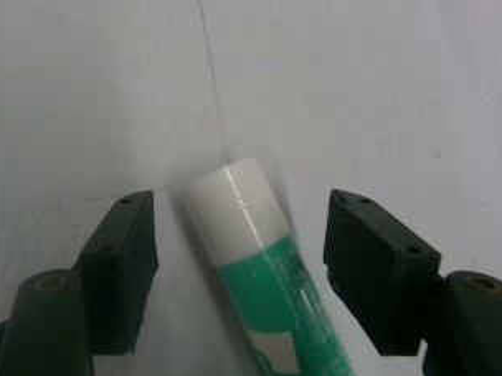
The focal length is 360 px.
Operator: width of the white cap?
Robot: Approximately 2.5 cm
